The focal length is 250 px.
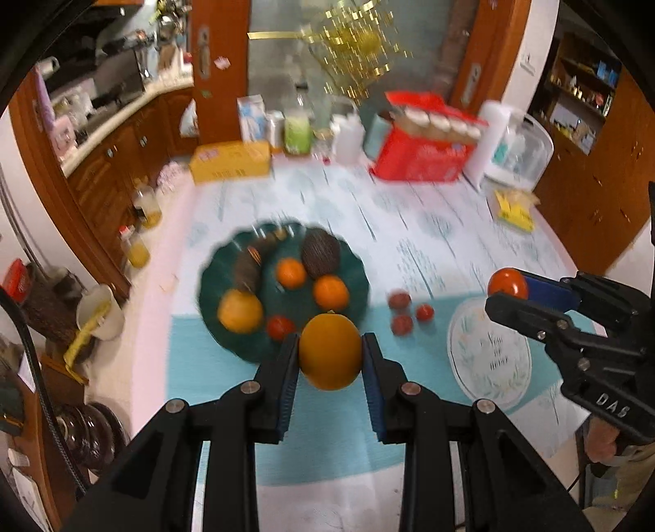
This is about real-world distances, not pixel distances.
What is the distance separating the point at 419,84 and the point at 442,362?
0.722 metres

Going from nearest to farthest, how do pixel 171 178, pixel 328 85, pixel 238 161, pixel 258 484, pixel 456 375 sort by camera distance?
1. pixel 258 484
2. pixel 456 375
3. pixel 238 161
4. pixel 328 85
5. pixel 171 178

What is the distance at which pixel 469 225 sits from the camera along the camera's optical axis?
521 millimetres

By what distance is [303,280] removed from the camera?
13.56 inches

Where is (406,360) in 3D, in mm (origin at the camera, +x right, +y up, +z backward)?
(109, -113, -320)

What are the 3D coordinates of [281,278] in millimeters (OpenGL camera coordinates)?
(-59, 0, -333)

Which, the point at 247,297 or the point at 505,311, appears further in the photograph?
the point at 247,297

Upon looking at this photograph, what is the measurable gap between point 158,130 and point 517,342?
89.92 inches

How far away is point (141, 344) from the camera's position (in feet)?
0.911

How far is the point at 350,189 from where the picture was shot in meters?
0.528

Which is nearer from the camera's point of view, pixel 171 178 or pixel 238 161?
pixel 238 161

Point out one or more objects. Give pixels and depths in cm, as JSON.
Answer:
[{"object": "green plate", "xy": [254, 348], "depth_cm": 28.7}, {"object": "worktop", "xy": [328, 434], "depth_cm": 25.4}]

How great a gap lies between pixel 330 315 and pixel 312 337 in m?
0.013

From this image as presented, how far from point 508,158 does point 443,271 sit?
504mm

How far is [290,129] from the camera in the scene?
20.11 inches

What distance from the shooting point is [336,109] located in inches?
21.01

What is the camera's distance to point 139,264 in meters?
1.142

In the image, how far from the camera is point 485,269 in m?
0.446
